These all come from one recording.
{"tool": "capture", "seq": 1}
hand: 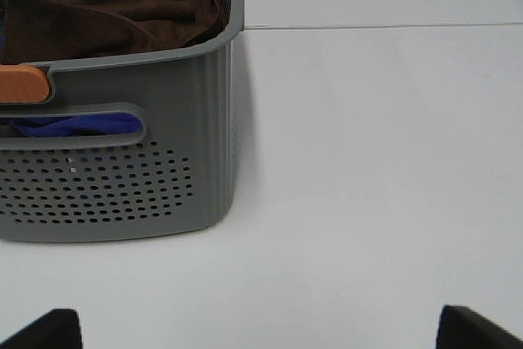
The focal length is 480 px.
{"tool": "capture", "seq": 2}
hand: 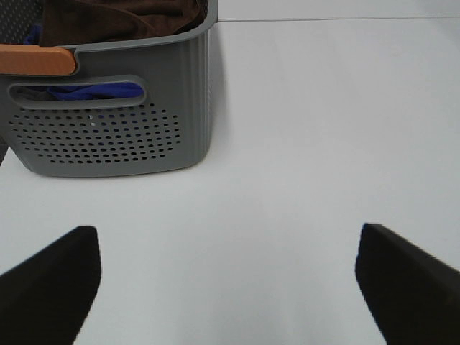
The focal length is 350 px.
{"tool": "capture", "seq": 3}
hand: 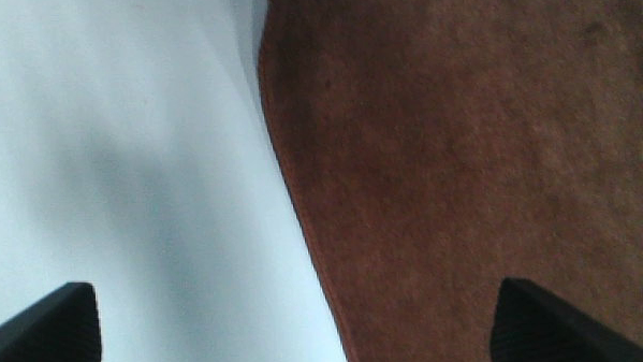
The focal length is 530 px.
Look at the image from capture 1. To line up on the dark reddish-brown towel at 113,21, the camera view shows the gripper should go up.
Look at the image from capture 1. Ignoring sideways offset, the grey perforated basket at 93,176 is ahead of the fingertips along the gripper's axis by 257 mm.
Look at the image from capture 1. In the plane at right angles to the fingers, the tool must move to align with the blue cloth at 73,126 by 129 mm to the left and 8 mm up.
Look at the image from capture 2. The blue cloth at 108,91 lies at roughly 345 mm from the camera.
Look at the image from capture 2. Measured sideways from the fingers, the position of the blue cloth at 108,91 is 112 mm to the left.
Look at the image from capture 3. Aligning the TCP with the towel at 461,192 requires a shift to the right.
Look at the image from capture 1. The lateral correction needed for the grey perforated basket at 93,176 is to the left.
